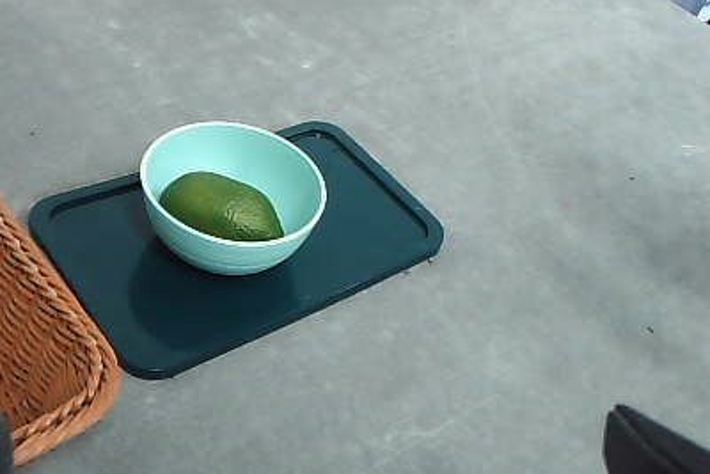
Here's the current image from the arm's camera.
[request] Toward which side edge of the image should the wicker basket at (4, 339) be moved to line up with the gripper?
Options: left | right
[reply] right
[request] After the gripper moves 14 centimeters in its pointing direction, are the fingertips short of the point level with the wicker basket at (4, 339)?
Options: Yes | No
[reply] Yes
